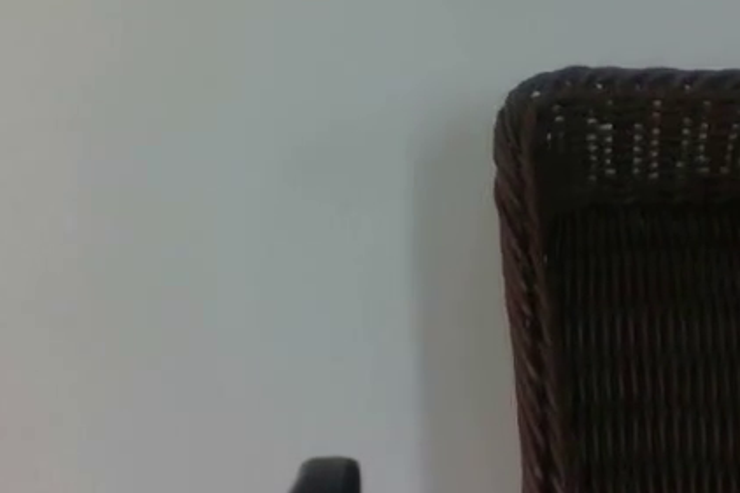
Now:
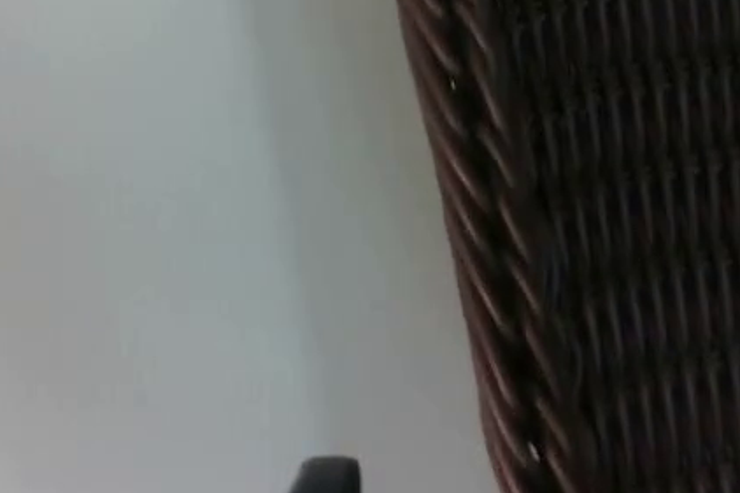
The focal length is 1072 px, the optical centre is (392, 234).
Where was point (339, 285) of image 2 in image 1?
[448, 450]
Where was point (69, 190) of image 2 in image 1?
[306, 372]
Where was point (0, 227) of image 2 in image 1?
[267, 385]
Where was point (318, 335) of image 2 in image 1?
[432, 477]
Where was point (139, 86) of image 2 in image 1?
[354, 325]
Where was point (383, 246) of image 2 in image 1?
[477, 433]
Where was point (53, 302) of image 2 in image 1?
[287, 431]
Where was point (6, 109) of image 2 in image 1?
[281, 325]
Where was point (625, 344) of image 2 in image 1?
out of view
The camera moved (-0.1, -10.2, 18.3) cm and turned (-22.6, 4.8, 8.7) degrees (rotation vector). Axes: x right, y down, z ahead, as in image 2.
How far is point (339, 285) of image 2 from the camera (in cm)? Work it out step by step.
In image 1: (448, 450)
Lens distortion: small
Without the rotation = (448, 450) rotated by (22.6, -4.8, -8.7) degrees = (357, 19)
Shift in y = 19 - 285 = -266 px
Pixels from centre = 19 - 234 = -215 px
Depth = (focal length · move down - pixels from centre · move ahead) / shift = (1072 · (-10.2) - (-215) · 18.3) / (-266) = (-10934.4 - (-3934.5)) / (-266) = -6999.9 / (-266) = 26.3 cm
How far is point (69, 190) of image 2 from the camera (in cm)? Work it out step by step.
In image 1: (306, 372)
Lens distortion: small
Without the rotation = (306, 372) rotated by (22.6, -4.8, -8.7) degrees = (200, -39)
Shift in y = -39 - 190 = -229 px
Pixels from centre = -39 - 234 = -273 px
Depth = (focal length · move down - pixels from centre · move ahead) / shift = (1072 · (-10.2) - (-273) · 18.3) / (-229) = (-10934.4 - (-4995.9)) / (-229) = -5938.5 / (-229) = 25.9 cm
